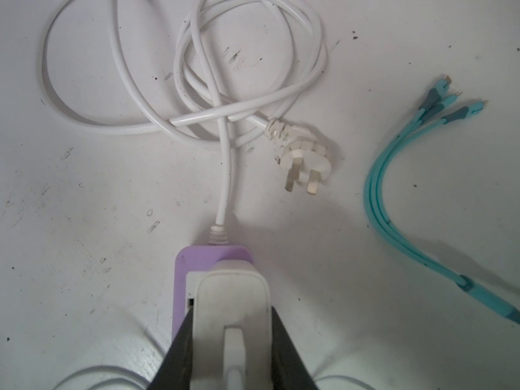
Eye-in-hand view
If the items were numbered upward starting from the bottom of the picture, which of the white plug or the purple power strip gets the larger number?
the white plug

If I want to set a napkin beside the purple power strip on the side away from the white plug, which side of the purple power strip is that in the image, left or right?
left

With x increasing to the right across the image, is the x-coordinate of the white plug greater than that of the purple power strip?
yes

